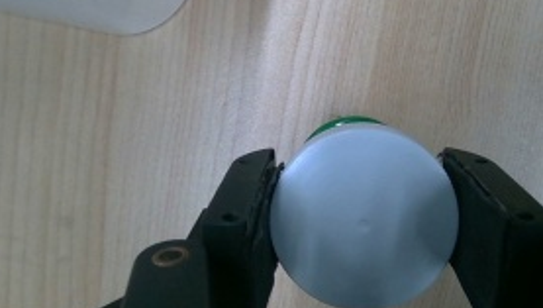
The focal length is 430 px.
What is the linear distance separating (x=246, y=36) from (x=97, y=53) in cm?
5.7

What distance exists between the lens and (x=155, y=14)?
154 mm

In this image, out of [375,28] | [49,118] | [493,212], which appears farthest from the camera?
[49,118]

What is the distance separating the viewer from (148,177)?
171 millimetres

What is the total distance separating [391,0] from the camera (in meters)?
0.148

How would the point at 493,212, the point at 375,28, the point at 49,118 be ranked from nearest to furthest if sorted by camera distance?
the point at 493,212
the point at 375,28
the point at 49,118

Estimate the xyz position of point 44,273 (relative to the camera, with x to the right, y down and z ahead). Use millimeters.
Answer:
(-92, 49, 183)

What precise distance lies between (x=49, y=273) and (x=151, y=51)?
100 mm

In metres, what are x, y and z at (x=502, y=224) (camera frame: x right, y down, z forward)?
(0.039, 0.012, 0.068)

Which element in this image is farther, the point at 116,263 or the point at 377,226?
the point at 116,263

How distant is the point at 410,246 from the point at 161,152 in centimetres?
11.4

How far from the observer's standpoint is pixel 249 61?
15.9cm

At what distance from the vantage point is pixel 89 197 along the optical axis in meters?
0.176

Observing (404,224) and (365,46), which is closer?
(404,224)

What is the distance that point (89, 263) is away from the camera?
18.0 cm

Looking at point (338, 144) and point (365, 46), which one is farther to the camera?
point (365, 46)

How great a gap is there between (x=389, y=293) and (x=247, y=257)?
0.029 metres

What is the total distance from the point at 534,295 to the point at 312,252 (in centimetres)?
4.0

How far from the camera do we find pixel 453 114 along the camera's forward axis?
0.491 feet

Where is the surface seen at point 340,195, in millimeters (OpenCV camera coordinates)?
(13, 8, 81)

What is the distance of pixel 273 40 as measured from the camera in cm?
15.7

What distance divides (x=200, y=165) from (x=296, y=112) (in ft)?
0.139

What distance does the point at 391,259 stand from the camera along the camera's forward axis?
0.261 feet
